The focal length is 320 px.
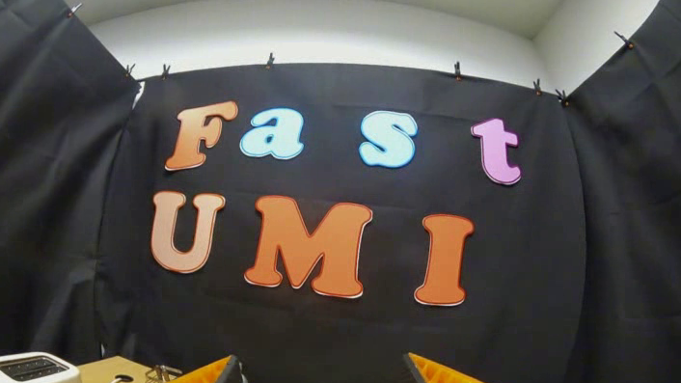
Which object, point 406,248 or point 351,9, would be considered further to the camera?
point 351,9

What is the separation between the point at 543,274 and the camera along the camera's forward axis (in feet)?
2.830

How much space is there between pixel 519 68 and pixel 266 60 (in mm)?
1534

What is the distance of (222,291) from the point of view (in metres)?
0.943

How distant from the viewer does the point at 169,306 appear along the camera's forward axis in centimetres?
94.2

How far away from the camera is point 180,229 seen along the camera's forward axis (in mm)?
1044

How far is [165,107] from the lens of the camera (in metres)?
1.305

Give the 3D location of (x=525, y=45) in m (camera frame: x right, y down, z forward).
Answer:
(1.380, -1.311, 1.841)

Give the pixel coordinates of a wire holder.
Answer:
(162, 374)

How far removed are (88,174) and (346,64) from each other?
125.4 centimetres

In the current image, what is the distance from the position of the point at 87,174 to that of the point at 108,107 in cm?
40.4

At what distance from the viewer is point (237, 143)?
1.167 m

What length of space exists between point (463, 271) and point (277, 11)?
2094mm

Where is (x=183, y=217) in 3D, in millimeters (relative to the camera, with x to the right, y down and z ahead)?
(-574, 96, 1060)

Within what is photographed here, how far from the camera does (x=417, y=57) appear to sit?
5.373 ft

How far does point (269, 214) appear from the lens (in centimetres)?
102.5

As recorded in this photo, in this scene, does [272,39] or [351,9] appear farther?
[351,9]

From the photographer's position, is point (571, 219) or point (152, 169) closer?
point (571, 219)
